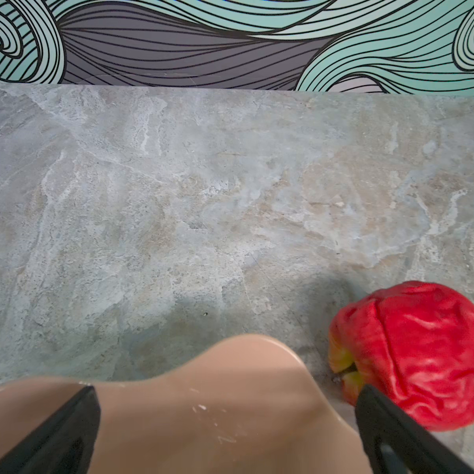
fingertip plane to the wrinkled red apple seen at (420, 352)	1.0 in.
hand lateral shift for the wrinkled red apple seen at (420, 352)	3.5 in to the right.
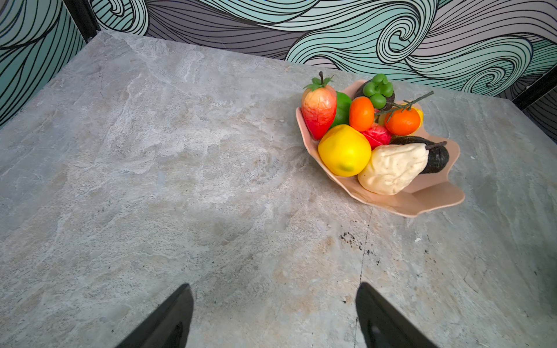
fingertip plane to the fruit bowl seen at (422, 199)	6.5 in.
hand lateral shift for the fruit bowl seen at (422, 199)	8.2 in to the right.
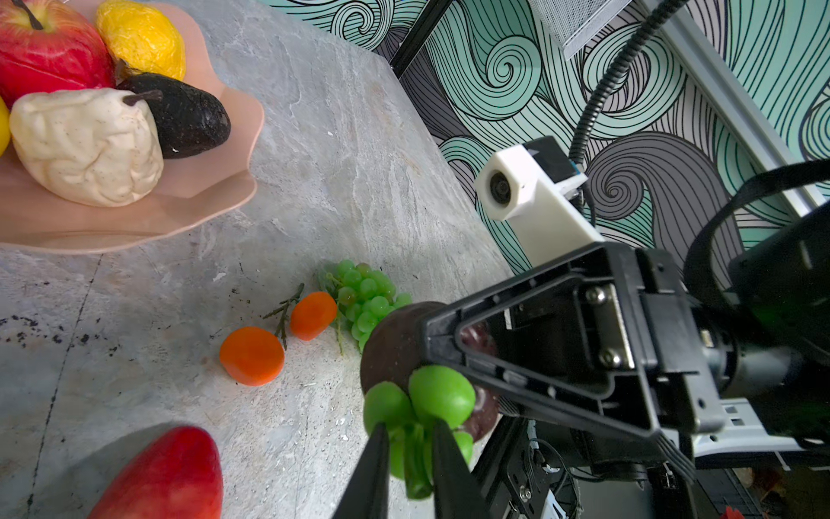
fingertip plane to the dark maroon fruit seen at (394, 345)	1.1 in.
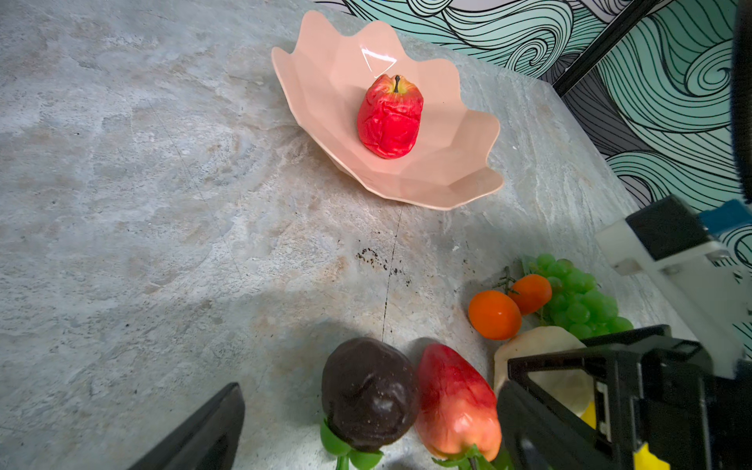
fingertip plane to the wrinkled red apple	8.7 in.
